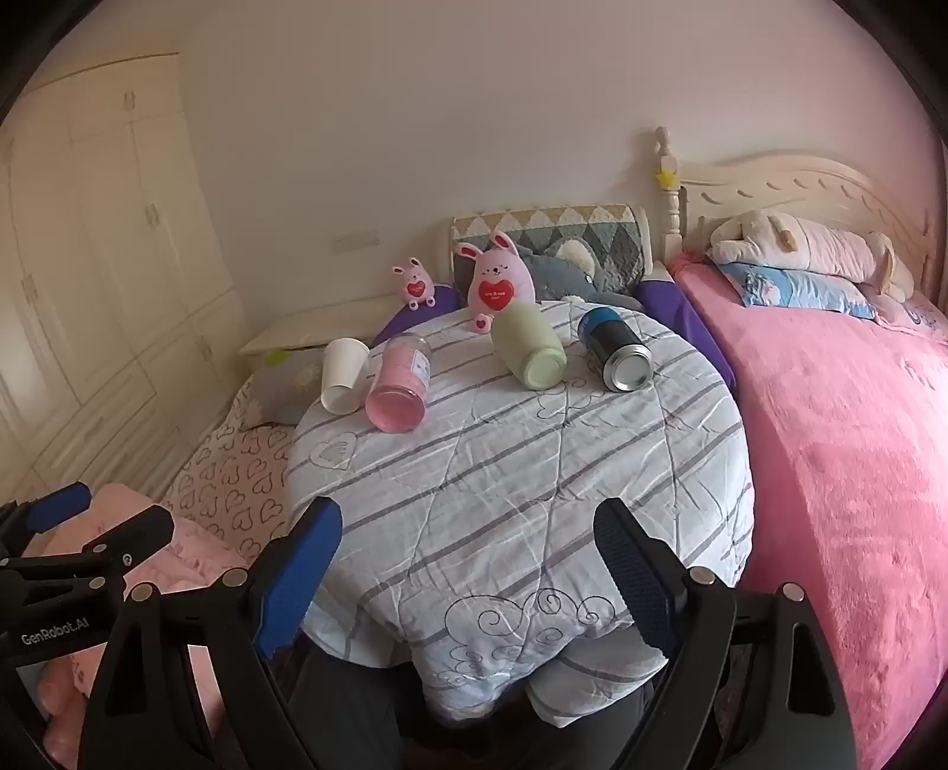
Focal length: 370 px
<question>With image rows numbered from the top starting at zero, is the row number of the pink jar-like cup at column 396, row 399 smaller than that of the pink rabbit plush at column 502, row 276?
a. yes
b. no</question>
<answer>b.</answer>
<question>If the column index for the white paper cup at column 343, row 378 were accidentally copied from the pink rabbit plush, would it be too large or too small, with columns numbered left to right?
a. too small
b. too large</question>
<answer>b.</answer>
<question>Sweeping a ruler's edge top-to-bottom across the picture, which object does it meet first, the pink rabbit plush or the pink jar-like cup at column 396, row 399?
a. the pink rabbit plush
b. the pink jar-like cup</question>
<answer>a.</answer>
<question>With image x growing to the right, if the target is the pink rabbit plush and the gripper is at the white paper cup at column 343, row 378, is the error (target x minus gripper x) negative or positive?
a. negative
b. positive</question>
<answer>b.</answer>
